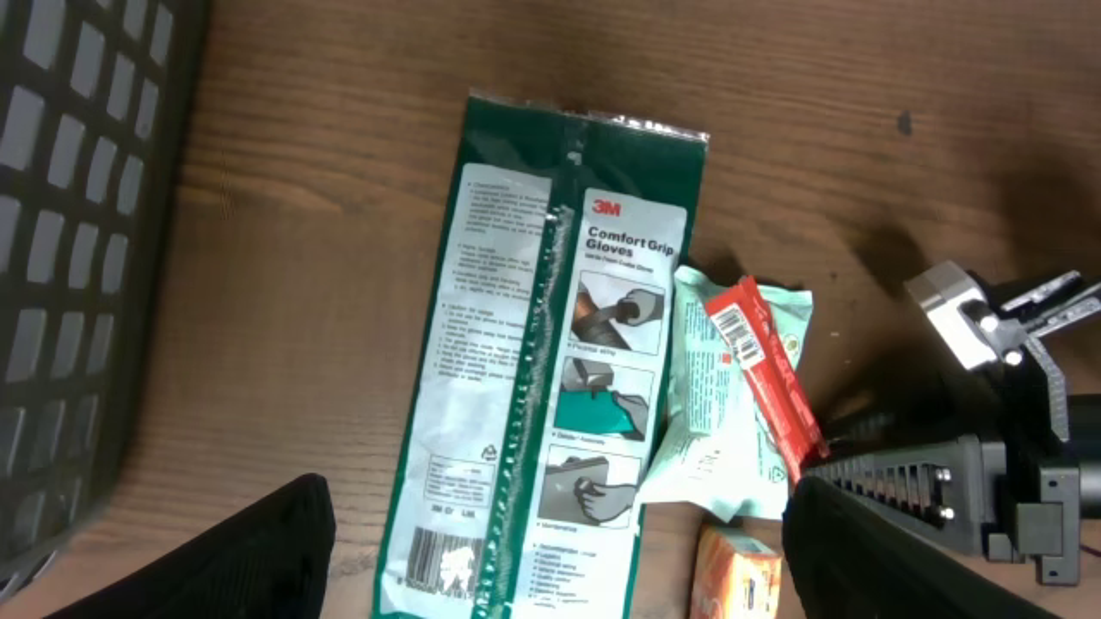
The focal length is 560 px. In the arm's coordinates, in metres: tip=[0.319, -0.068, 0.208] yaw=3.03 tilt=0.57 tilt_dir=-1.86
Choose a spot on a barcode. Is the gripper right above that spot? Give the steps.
Barcode: pixel (444, 556)
Where the gripper would land: (509, 413)
Gap right in the picture ≈ -0.031 m
Gap up in the picture ≈ -0.071 m
Picture right, in the arm's axes = (cos(yaw), sin(yaw)) = (cos(3.03), sin(3.03)) = (-0.994, 0.111)
Picture up, in the arm's axes = (-sin(yaw), cos(yaw)) = (-0.111, -0.994)
Move = gap right × picture right + gap up × picture up = -0.031 × (-0.994, 0.111) + (-0.071) × (-0.111, -0.994) = (0.039, 0.067) m
Goal = tip + move = (0.319, -0.068) + (0.039, 0.067) = (0.358, -0.001) m
Length of the move = √(0.039² + 0.067²) = 0.078 m
Lined up (within 0.02 m)? 0.078 ≥ 0.02, so no
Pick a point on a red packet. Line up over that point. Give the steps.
Red packet: pixel (740, 312)
Where the gripper would land: (509, 413)
Gap right in the picture ≈ 0.115 m
Gap up in the picture ≈ 0.053 m
Picture right, in the arm's axes = (cos(yaw), sin(yaw)) = (cos(3.03), sin(3.03)) = (-0.994, 0.111)
Picture up, in the arm's axes = (-sin(yaw), cos(yaw)) = (-0.111, -0.994)
Move = gap right × picture right + gap up × picture up = 0.115 × (-0.994, 0.111) + 0.053 × (-0.111, -0.994) = (-0.120, -0.040) m
Goal = tip + move = (0.319, -0.068) + (-0.120, -0.040) = (0.199, -0.108) m
Length of the move = √((-0.120)² + (-0.040)²) = 0.126 m
Already lined up (within 0.02 m)? 0.126 ≥ 0.02, so no
